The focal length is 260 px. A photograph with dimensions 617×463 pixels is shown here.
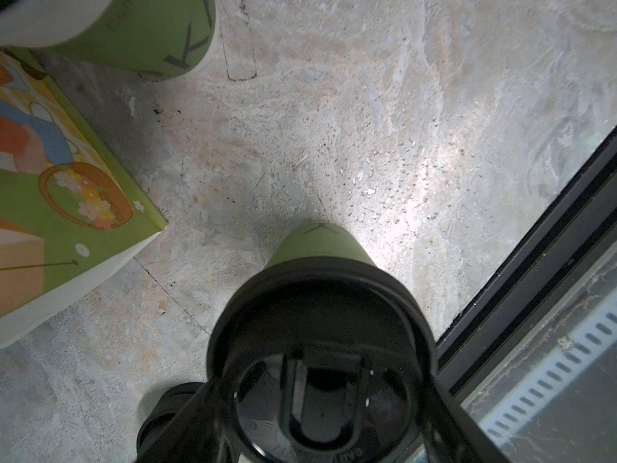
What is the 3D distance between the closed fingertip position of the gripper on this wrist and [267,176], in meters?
0.134

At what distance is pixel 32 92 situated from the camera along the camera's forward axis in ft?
0.502

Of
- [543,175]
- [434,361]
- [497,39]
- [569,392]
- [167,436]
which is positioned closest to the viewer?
[167,436]

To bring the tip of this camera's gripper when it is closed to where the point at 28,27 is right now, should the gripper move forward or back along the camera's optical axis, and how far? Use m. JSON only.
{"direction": "back", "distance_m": 0.023}

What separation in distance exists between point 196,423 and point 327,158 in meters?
0.155

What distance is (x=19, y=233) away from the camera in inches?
4.36

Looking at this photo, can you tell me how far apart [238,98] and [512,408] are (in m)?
0.345

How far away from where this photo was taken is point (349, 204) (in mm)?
191

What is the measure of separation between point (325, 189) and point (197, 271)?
0.392 feet

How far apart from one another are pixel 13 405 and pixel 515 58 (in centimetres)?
50.3

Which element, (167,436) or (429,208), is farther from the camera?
(429,208)

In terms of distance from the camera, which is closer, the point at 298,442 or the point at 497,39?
the point at 298,442

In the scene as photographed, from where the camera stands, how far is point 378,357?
7.2 centimetres

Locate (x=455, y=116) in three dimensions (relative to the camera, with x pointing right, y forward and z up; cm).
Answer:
(9.8, 17.1, 7.2)

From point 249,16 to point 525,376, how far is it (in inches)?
13.56

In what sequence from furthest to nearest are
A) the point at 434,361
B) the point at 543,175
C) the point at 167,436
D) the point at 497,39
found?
the point at 543,175 > the point at 497,39 > the point at 434,361 > the point at 167,436

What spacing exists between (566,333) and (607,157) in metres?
0.136

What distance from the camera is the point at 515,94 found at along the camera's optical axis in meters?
0.165

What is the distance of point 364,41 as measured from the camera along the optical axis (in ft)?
0.531

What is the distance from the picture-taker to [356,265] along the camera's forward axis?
86 millimetres

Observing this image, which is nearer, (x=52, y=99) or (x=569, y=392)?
(x=52, y=99)

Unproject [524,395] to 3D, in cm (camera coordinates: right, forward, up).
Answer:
(20.3, 23.2, -14.3)

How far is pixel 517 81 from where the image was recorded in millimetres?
163

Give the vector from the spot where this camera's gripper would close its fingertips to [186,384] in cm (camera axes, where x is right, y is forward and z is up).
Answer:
(-11.7, 14.9, -8.1)

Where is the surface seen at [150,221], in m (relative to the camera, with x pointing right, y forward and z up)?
(-0.108, 0.182, 0.006)

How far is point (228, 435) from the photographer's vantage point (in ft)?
0.275

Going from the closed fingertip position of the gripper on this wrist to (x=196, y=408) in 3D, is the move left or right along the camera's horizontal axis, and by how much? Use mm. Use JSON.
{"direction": "left", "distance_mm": 35}
